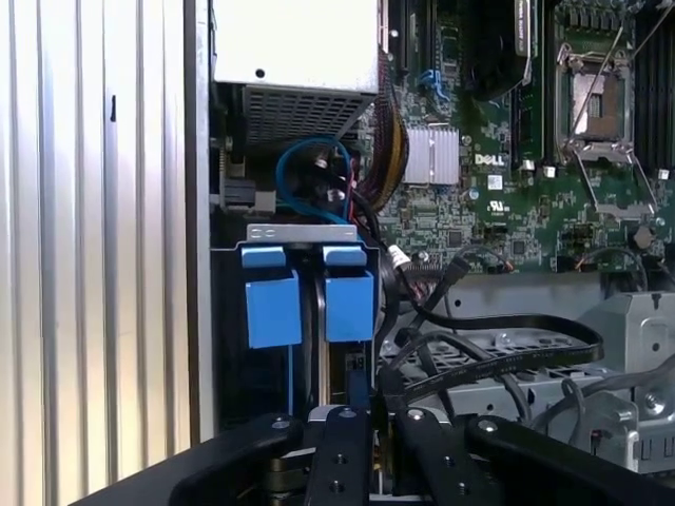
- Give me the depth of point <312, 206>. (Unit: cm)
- about 23.1 cm
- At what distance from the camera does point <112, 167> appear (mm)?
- about 293 mm
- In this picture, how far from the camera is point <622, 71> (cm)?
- about 35.5 cm
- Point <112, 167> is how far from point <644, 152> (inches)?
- about 17.1 in
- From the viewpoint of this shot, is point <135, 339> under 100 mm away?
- no
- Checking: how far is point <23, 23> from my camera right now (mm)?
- about 277 mm
